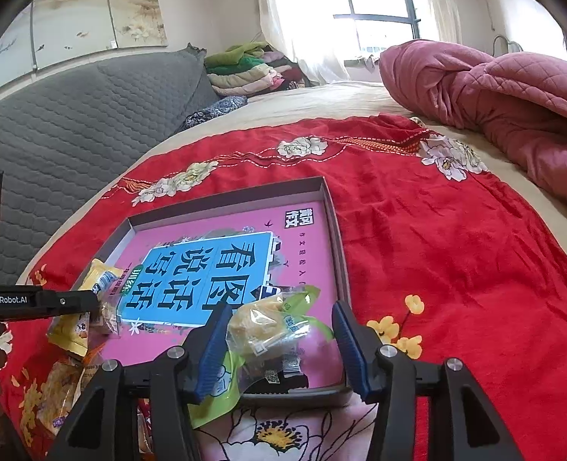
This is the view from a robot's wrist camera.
pixel column 301, row 228 ↔ pixel column 209, row 95 distance (centimetres): 169.6
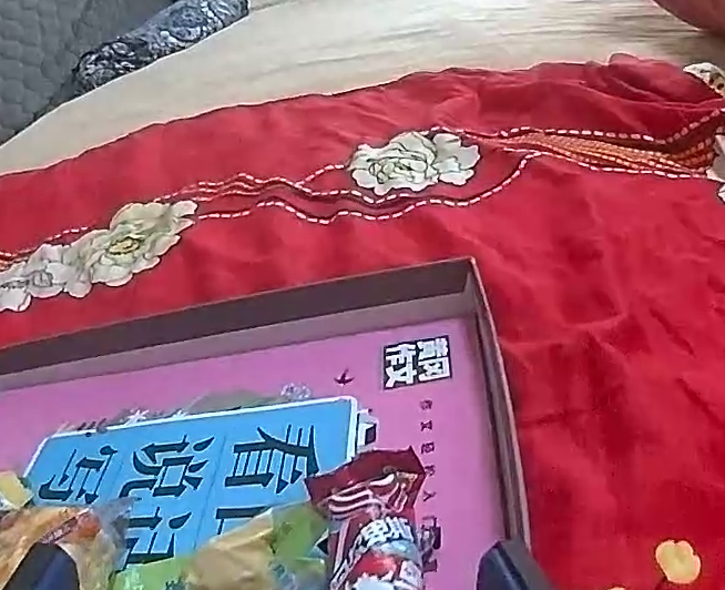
pixel column 348, row 428 ↔ pixel column 201, row 85 distance (centimetres): 73.7
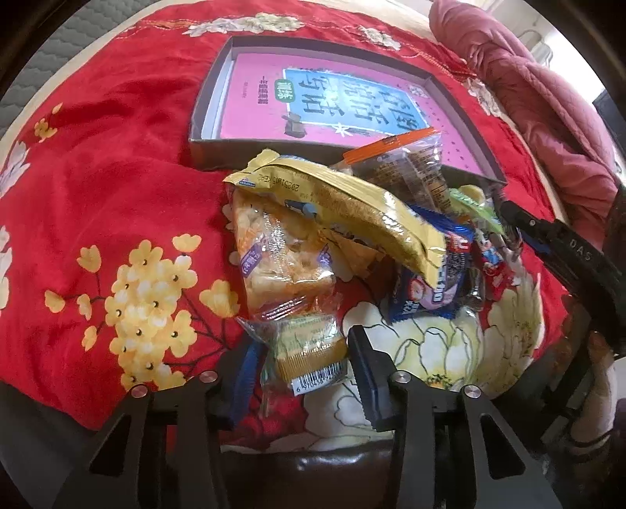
pixel column 261, row 150 ↔ pixel column 495, row 280 distance (centimetres): 20.4
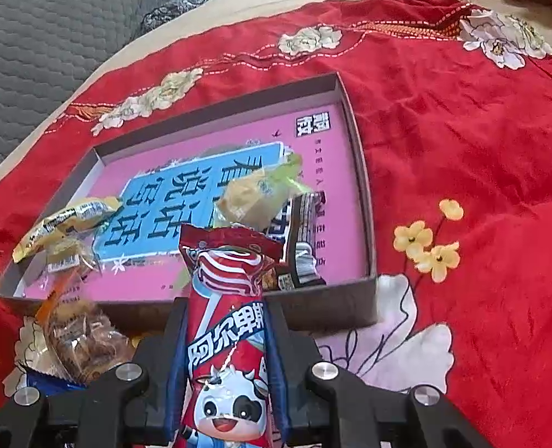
pixel column 219, row 188 ↔ pixel column 5, row 54 distance (centimetres): 87.6
